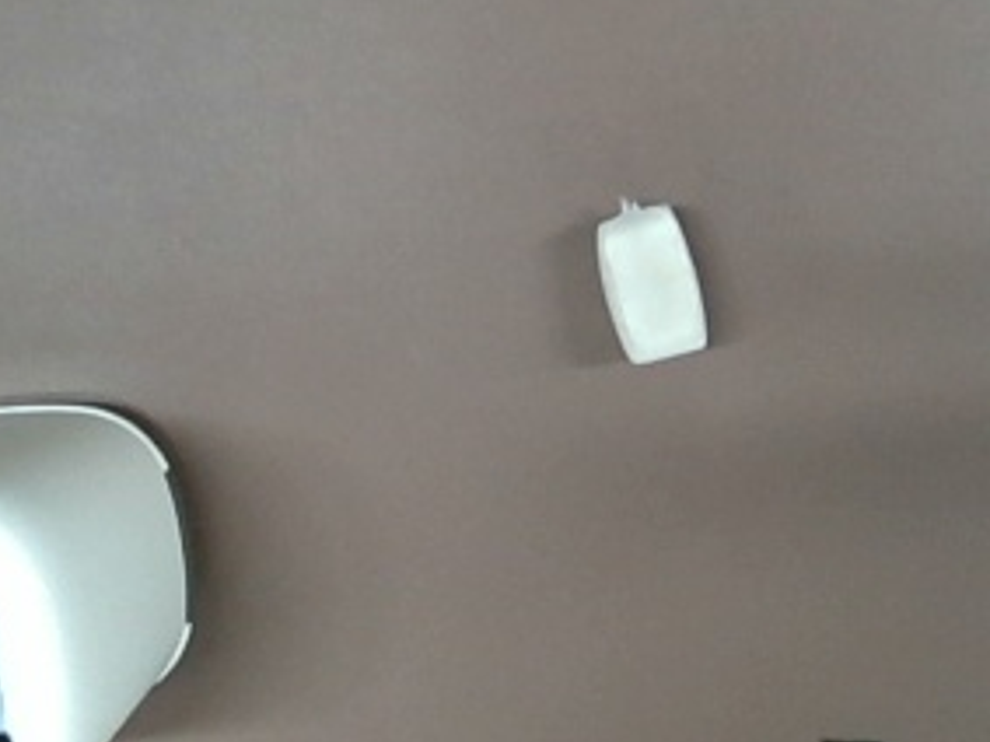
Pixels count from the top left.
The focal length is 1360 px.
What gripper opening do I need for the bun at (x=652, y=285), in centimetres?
4.0 centimetres

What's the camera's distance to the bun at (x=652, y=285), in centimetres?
56.8 centimetres

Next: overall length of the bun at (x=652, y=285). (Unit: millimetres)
69 millimetres

